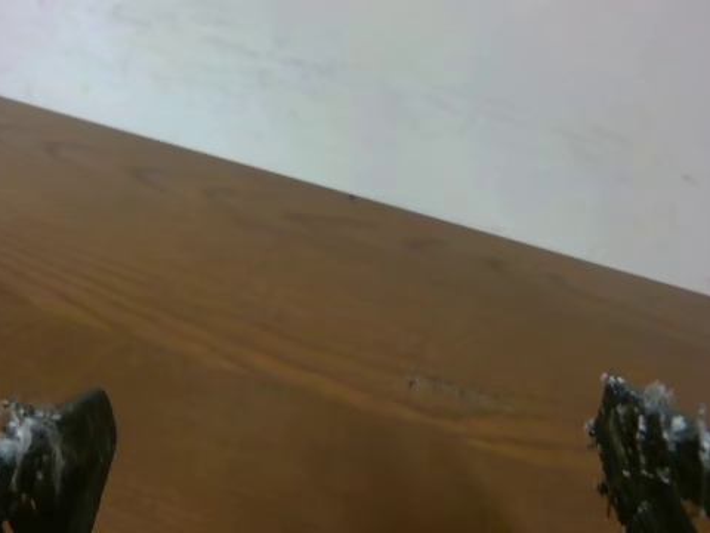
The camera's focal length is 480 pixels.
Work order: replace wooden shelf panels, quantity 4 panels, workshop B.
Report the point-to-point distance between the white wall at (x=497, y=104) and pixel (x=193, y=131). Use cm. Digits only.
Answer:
36.2
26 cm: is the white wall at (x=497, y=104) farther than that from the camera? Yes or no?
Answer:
yes
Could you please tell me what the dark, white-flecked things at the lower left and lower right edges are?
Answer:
The gripper's fingers, most likely.
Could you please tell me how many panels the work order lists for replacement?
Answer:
The work order lists 4 panels for replacement.
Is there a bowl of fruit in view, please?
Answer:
No, there is no bowl of fruit in view.
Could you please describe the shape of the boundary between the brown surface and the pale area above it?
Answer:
It is a straight line that slopes down from left to right.
